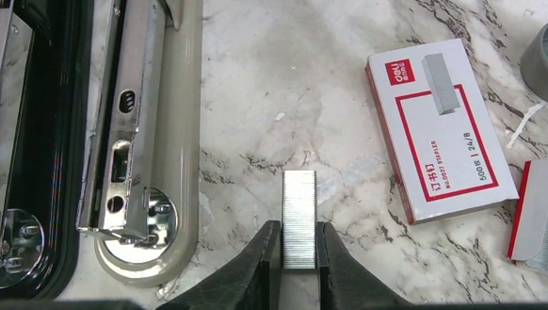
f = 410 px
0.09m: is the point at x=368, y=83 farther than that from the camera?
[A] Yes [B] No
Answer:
A
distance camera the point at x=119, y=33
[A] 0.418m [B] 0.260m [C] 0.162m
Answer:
C
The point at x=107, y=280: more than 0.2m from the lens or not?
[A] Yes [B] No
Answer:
B
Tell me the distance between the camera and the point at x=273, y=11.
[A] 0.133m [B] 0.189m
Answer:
B
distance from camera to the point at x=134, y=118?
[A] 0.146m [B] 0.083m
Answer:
A
